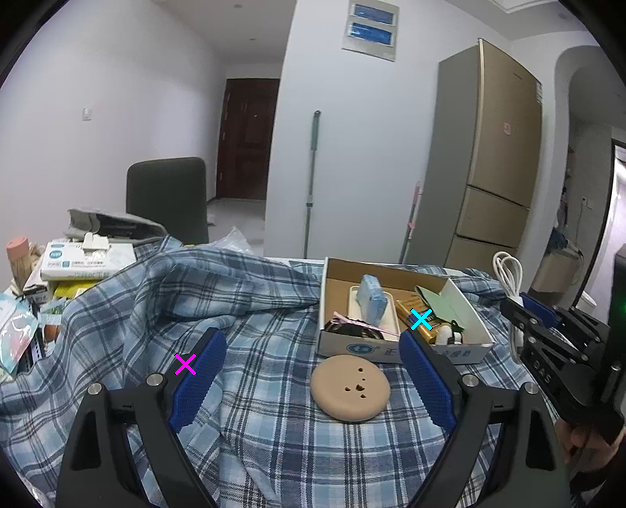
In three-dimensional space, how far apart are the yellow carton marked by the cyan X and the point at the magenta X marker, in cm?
31.6 cm
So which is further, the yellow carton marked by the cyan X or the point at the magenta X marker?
The yellow carton marked by the cyan X
